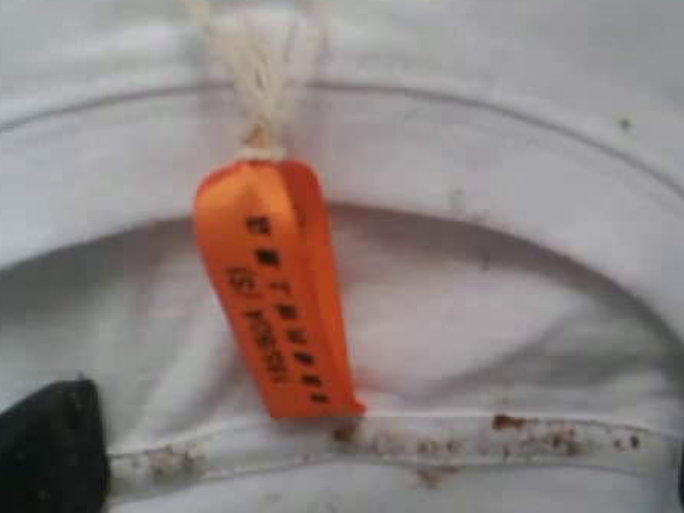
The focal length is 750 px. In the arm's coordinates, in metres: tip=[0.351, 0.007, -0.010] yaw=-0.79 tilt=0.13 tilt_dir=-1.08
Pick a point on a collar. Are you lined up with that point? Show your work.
Collar: at (515, 442)
Spot straight below the gripper: (391, 394)
Error right in the image ≈ 0.022 m
Error up in the image ≈ -0.012 m
Image right, in the arm's axes = (cos(yaw), sin(yaw)) = (cos(-0.79), sin(-0.79)) = (0.704, -0.710)
Image up, in the arm's axes = (-sin(yaw), cos(yaw)) = (0.710, 0.704)
Move = error right * image right + error up * image up = 0.022 * (0.704, -0.710) + (-0.012) * (0.710, 0.704) = (0.007, -0.024) m
Goal = tip + move = (0.351, 0.007) + (0.007, -0.024) = (0.358, -0.017) m
Length of the move = sqrt(0.007^2 + (-0.024)^2) = 0.025 m
Lined up (within 0.02 m)? 0.025 >= 0.02, so no
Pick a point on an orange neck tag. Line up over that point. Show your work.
Orange neck tag: at (278, 286)
Spot straight below the gripper: (391, 394)
Error right in the image ≈ -0.018 m
Error up in the image ≈ 0.030 m
Image right, in the arm's axes = (cos(yaw), sin(yaw)) = (cos(-0.79), sin(-0.79)) = (0.704, -0.710)
Image up, in the arm's axes = (-sin(yaw), cos(yaw)) = (0.710, 0.704)
Move = error right * image right + error up * image up = -0.018 * (0.704, -0.710) + 0.030 * (0.710, 0.704) = (0.009, 0.034) m
Goal = tip + move = (0.351, 0.007) + (0.009, 0.034) = (0.360, 0.041) m
Length of the move = sqrt(0.009^2 + 0.034^2) = 0.035 m
Lined up already (within 0.02 m)? 0.035 >= 0.02, so no
